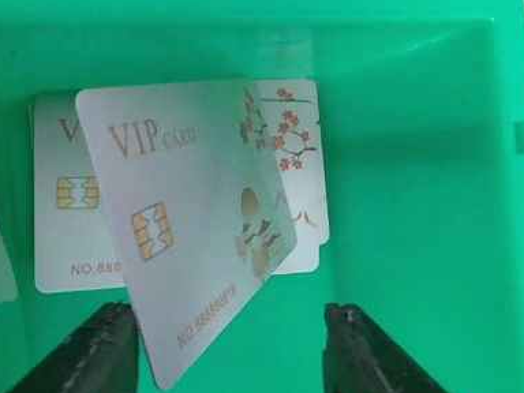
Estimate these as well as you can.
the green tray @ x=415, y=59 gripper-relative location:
Right by 0.045 meters, up by 0.033 meters and forward by 0.059 meters
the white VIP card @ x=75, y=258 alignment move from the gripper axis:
Left by 0.043 meters and down by 0.021 meters
